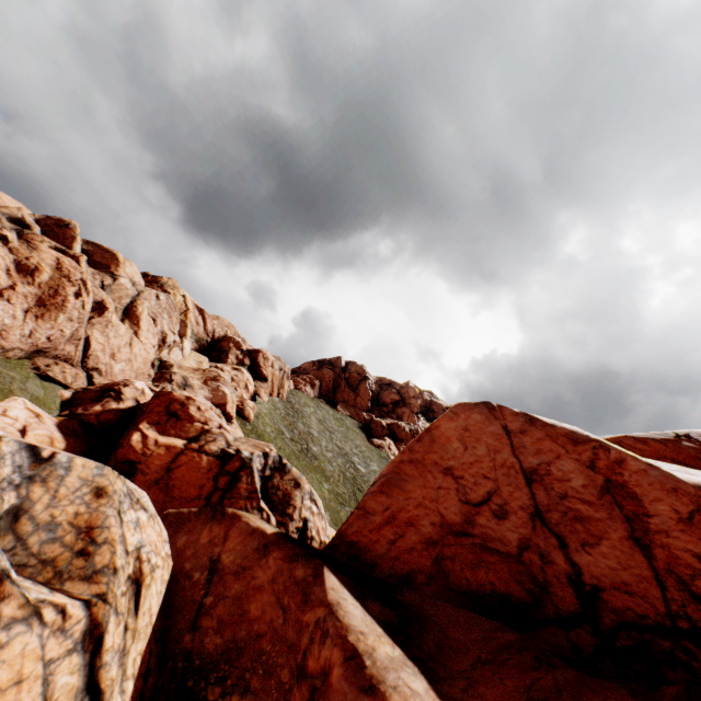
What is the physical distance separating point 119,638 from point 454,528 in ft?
44.8

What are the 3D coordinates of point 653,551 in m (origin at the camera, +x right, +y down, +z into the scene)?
(12.35, 8.20, 14.30)

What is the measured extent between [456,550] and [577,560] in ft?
16.6

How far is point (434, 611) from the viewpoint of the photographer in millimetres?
11844

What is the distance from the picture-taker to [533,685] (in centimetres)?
892

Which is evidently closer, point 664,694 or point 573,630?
point 664,694

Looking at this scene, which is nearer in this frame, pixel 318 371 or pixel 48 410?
pixel 48 410

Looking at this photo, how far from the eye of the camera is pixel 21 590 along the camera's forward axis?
5.93 m

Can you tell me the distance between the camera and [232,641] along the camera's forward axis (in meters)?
9.90

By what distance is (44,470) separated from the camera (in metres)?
7.82

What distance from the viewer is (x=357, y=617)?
9453mm

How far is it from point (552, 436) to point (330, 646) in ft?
52.3

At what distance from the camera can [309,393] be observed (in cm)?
6259

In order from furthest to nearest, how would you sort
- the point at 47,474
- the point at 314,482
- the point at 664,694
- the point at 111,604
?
the point at 314,482, the point at 664,694, the point at 47,474, the point at 111,604

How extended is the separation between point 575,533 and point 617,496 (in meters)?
2.55

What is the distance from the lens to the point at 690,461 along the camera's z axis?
22.8m

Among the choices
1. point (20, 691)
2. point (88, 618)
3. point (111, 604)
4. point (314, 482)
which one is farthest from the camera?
point (314, 482)

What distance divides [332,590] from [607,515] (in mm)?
13345

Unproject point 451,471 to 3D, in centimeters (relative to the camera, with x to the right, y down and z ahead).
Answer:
(528, 631, 1828)

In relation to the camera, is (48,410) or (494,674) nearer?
(494,674)

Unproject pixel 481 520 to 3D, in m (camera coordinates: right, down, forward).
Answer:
(6.26, 8.15, 16.77)

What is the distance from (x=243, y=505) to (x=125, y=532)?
730cm

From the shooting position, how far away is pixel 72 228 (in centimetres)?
2203
